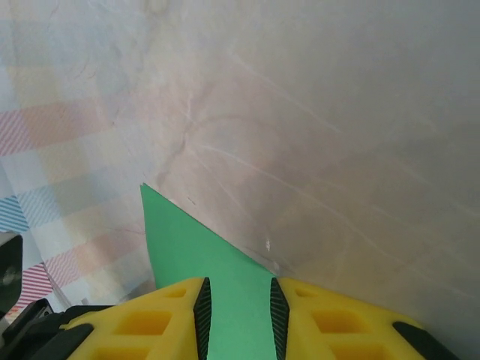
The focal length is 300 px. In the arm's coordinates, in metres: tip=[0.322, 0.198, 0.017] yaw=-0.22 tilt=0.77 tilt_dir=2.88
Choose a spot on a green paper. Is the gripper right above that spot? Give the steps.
Green paper: at (185, 250)
Where the gripper would land: (257, 278)
Error right in the image ≈ -0.042 m
Error up in the image ≈ -0.011 m, ignoring height (the point only appears above the landing spot because of the viewpoint)
Image right, in the arm's axes = (cos(yaw), sin(yaw)) = (cos(-0.22), sin(-0.22)) = (0.976, -0.218)
Image up, in the arm's axes = (-sin(yaw), cos(yaw)) = (0.218, 0.976)
Move = error right * image right + error up * image up = -0.042 * (0.976, -0.218) + (-0.011) * (0.218, 0.976) = (-0.043, -0.002) m
Goal = tip + move = (0.322, 0.198) + (-0.043, -0.002) = (0.279, 0.196) m
Distance to move = sqrt((-0.043)^2 + (-0.002)^2) = 0.043 m
Lined up (within 0.02 m)? 0.043 >= 0.02, so no
